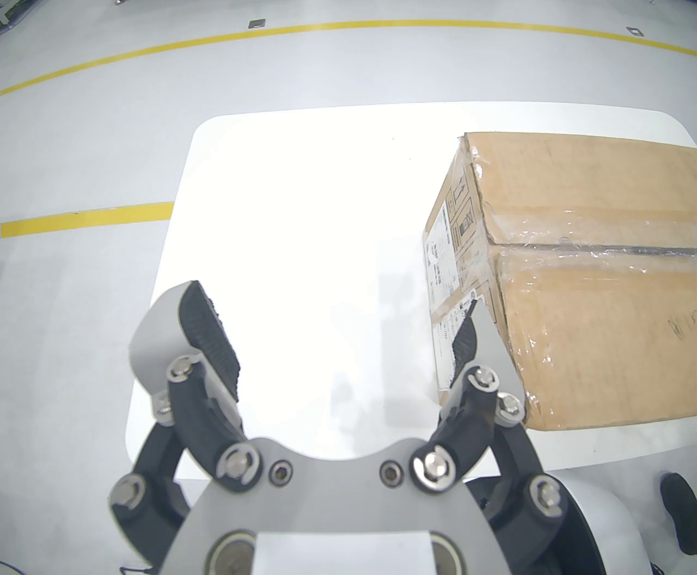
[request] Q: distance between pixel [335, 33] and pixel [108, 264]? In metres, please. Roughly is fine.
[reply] around 1.87 m
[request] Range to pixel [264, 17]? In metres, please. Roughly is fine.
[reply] around 1.67 m
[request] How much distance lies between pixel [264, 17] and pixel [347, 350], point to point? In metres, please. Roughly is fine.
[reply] around 2.43 m
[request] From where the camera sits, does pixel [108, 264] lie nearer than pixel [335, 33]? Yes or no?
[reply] yes
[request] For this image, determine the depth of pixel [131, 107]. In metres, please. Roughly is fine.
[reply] around 1.41 m
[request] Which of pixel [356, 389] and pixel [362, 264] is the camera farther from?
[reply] pixel [362, 264]
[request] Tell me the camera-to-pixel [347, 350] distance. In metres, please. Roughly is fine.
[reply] around 0.33 m
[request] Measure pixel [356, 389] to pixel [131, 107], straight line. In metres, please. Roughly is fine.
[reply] around 2.02 m
